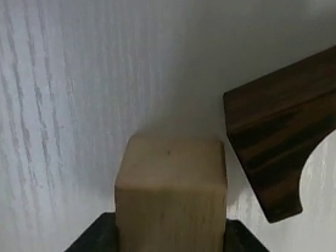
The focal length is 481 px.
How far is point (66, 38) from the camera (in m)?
0.135
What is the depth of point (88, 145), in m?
0.150
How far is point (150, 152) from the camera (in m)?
0.139
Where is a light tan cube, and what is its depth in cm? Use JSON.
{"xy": [172, 188], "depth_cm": 12.4}
